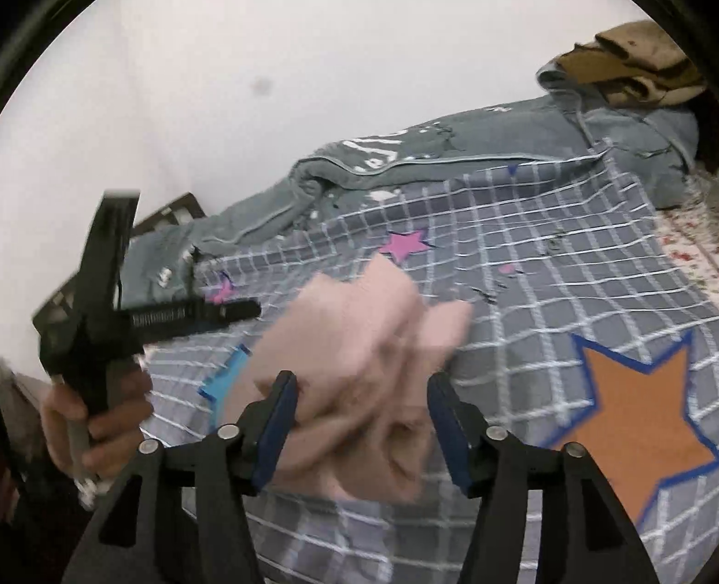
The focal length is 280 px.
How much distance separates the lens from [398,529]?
0.149 metres

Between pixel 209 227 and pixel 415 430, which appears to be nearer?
pixel 415 430

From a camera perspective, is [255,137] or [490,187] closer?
[490,187]

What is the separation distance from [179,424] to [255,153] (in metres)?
1.025

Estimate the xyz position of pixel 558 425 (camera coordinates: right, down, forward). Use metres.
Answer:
(0.137, 0.090, 0.143)

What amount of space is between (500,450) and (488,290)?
0.878 feet

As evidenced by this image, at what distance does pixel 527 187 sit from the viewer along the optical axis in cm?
41.6

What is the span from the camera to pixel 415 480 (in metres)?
0.165

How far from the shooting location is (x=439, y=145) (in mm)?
524

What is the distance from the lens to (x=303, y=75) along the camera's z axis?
753mm

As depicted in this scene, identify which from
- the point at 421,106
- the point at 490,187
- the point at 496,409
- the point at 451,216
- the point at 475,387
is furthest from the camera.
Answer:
the point at 421,106

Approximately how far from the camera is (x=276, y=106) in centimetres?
84.8

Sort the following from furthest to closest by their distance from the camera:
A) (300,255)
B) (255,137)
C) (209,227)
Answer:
(255,137)
(209,227)
(300,255)

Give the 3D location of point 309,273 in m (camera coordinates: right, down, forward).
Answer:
(-0.100, -0.037, 0.557)

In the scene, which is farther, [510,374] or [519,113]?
[519,113]

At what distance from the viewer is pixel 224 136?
968mm

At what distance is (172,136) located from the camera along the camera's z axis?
39.36 inches

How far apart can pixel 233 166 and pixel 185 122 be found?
14.44 inches

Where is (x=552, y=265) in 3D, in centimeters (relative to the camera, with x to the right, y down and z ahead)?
(24.2, -3.6, 29.5)

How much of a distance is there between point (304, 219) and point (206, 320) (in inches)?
19.70

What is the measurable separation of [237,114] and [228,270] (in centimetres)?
70.3

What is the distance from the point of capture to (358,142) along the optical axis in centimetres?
68.3

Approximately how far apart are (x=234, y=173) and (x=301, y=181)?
0.668m
